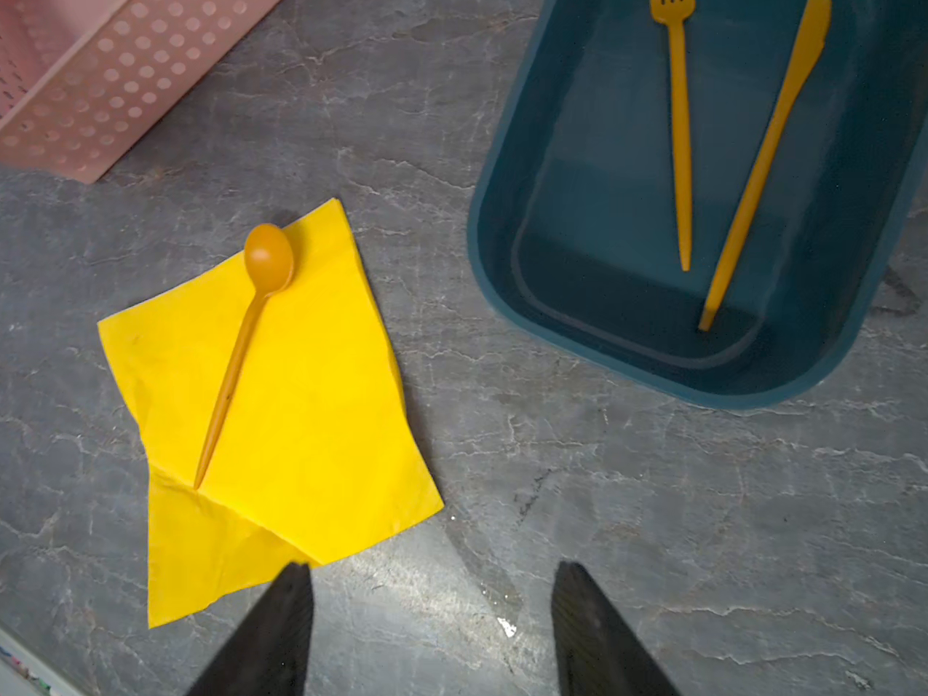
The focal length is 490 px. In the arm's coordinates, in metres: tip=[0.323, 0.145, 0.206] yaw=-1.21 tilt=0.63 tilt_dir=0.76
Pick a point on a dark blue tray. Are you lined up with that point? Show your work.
Dark blue tray: pixel (496, 224)
Spot straight below the gripper: (517, 442)
Offset right in the picture ~ -0.005 m
Offset up in the picture ~ 0.111 m
Picture right, in the arm's axes = (cos(yaw), sin(yaw)) = (cos(-1.21), sin(-1.21)) = (0.353, -0.936)
Picture up, in the arm's axes = (-sin(yaw), cos(yaw)) = (0.936, 0.353)
Move = offset right * picture right + offset up * picture up = -0.005 * (0.353, -0.936) + 0.111 * (0.936, 0.353) = (0.102, 0.044) m
Target = tip + move = (0.323, 0.145) + (0.102, 0.044) = (0.425, 0.189) m
Distance to move = sqrt(0.102**2 + 0.044**2) = 0.111 m
Lined up (within 0.02 m)? 0.111 >= 0.02, so no
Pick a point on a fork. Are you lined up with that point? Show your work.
Fork: pixel (678, 103)
Spot straight below the gripper: (517, 442)
Offset right in the picture ~ 0.092 m
Offset up in the picture ~ 0.175 m
Picture right, in the arm's axes = (cos(yaw), sin(yaw)) = (cos(-1.21), sin(-1.21)) = (0.353, -0.936)
Picture up, in the arm's axes = (-sin(yaw), cos(yaw)) = (0.936, 0.353)
Move = offset right * picture right + offset up * picture up = 0.092 * (0.353, -0.936) + 0.175 * (0.936, 0.353) = (0.196, -0.024) m
Target = tip + move = (0.323, 0.145) + (0.196, -0.024) = (0.519, 0.121) m
Distance to move = sqrt(0.196**2 + (-0.024)**2) = 0.197 m
Lined up (within 0.02 m)? 0.197 >= 0.02, so no
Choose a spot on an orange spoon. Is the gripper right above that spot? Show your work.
Orange spoon: pixel (238, 359)
Spot straight below the gripper: (517, 442)
Offset right in the picture ~ -0.187 m
Offset up in the picture ~ 0.046 m
Picture right, in the arm's axes = (cos(yaw), sin(yaw)) = (cos(-1.21), sin(-1.21)) = (0.353, -0.936)
Picture up, in the arm's axes = (-sin(yaw), cos(yaw)) = (0.936, 0.353)
Move = offset right * picture right + offset up * picture up = -0.187 * (0.353, -0.936) + 0.046 * (0.936, 0.353) = (-0.023, 0.191) m
Target = tip + move = (0.323, 0.145) + (-0.023, 0.191) = (0.300, 0.336) m
Distance to move = sqrt((-0.023)**2 + 0.191**2) = 0.192 m
Lined up (within 0.02 m)? 0.192 >= 0.02, so no
